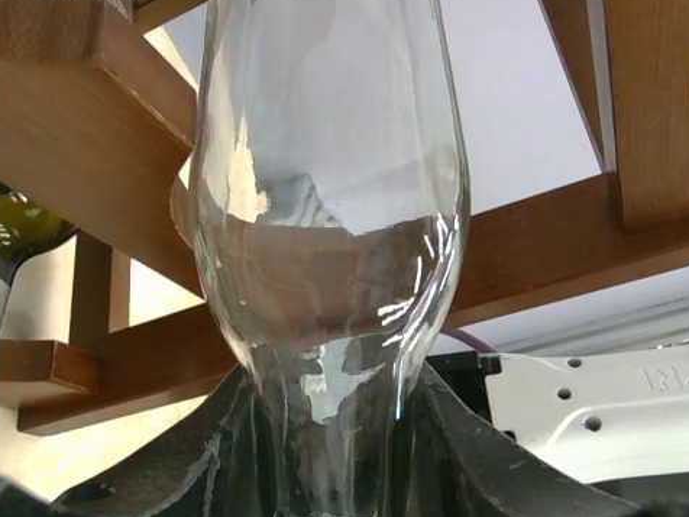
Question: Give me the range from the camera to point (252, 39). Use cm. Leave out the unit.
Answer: 11.1

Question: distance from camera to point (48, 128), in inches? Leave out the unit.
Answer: 4.2

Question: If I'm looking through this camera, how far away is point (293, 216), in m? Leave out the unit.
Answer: 0.103

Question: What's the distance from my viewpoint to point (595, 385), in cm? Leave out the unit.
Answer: 30.1

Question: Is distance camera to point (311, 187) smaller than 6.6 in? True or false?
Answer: true

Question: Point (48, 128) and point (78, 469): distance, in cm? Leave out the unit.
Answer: 19.7

